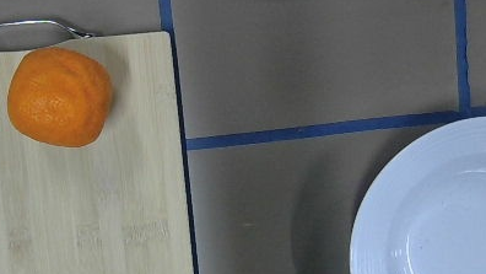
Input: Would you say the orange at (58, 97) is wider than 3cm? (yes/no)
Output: yes
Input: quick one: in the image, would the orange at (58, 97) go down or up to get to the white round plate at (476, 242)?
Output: down
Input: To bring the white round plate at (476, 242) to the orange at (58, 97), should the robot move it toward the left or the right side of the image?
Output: left
